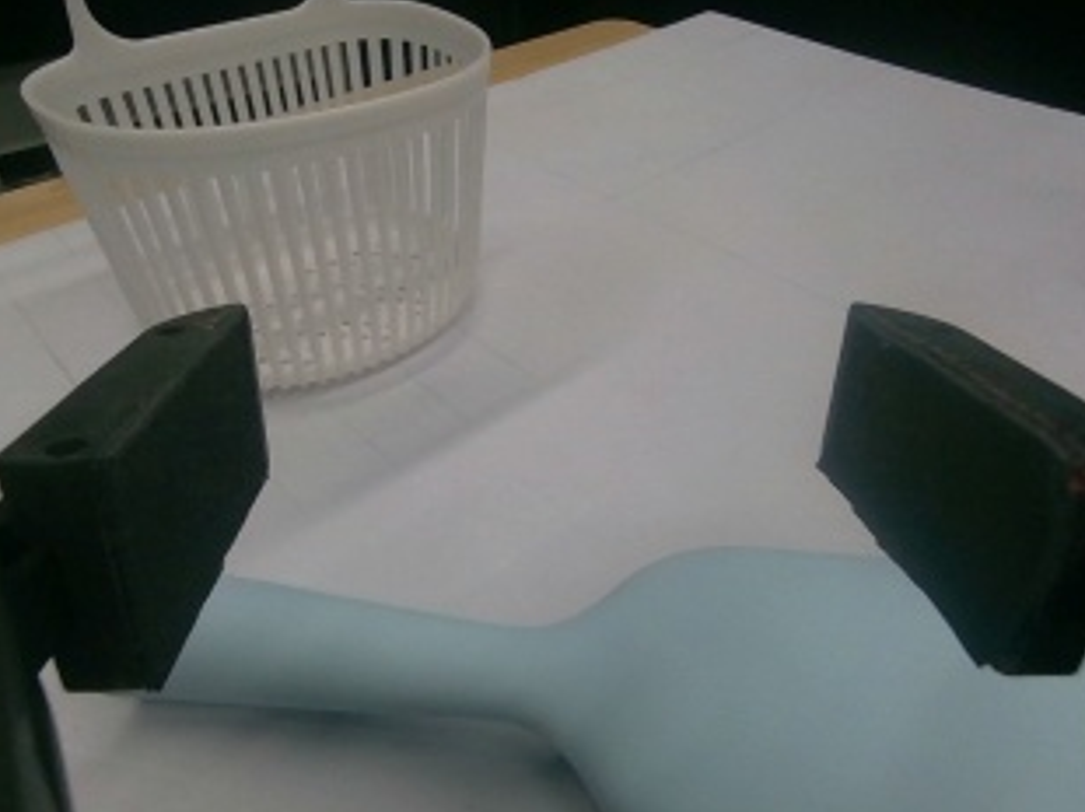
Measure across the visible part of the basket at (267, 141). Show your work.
True size ≈ 12.2 cm
Edge pixels: (71, 185), (481, 185)
Apparent size = 481 - 71 = 410 px
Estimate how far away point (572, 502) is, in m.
0.225
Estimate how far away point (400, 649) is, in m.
0.158
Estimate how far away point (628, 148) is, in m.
0.413
